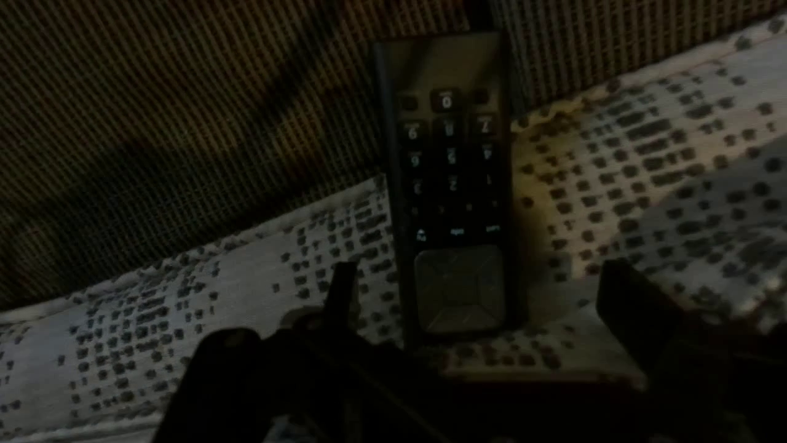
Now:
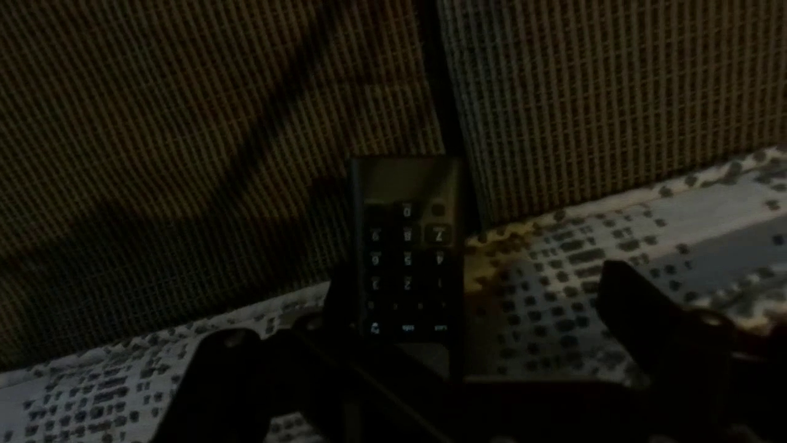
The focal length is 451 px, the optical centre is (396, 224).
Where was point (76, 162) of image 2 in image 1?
[74, 71]
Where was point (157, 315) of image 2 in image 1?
[185, 230]
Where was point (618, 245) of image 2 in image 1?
[686, 113]
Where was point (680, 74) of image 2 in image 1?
out of view
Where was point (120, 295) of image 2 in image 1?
[146, 212]
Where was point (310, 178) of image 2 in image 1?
[326, 69]
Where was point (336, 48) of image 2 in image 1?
out of view
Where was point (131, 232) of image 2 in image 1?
[145, 146]
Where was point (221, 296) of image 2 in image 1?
[247, 207]
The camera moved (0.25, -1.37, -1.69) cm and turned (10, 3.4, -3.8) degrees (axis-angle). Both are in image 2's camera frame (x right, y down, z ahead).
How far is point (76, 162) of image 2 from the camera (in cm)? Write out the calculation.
In image 1: (74, 71)
Lens distortion: small
Without the rotation = (74, 71) rotated by (-10, -3.4, 3.8) degrees = (57, 129)
Parallax in y = 129 - 162 = -33 px
Pixels from centre = 129 - 224 = -95 px
Depth = (focal length × move down - pixels from centre × move ahead) / parallax = (451 × (-1.37) - (-95) × (-1.69)) / (-33) = (-617.87 - 160.55) / (-33) = -778.42 / (-33) = 23.6 cm
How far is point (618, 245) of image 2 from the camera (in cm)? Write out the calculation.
In image 1: (686, 113)
Lens distortion: small
Without the rotation = (686, 113) rotated by (-10, -3.4, 3.8) degrees = (647, 213)
Parallax in y = 213 - 245 = -32 px
Pixels from centre = 213 - 224 = -11 px
Depth = (focal length × move down - pixels from centre × move ahead) / parallax = (451 × (-1.37) - (-11) × (-1.69)) / (-32) = (-617.87 - 18.59) / (-32) = -636.46 / (-32) = 19.9 cm
